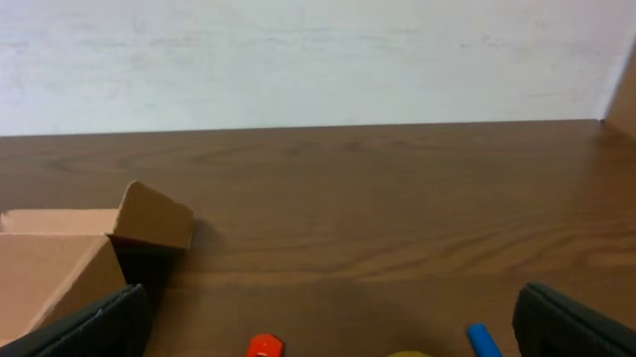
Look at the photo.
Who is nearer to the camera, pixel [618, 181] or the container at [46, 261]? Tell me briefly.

The container at [46, 261] is closer to the camera.

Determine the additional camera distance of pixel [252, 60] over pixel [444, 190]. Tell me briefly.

About 8.5 centimetres.

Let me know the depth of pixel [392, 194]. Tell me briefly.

44.2 centimetres.

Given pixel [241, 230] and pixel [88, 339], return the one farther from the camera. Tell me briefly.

Pixel [241, 230], by depth.

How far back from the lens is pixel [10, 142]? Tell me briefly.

Pixel [10, 142] sits about 55.8 centimetres away.

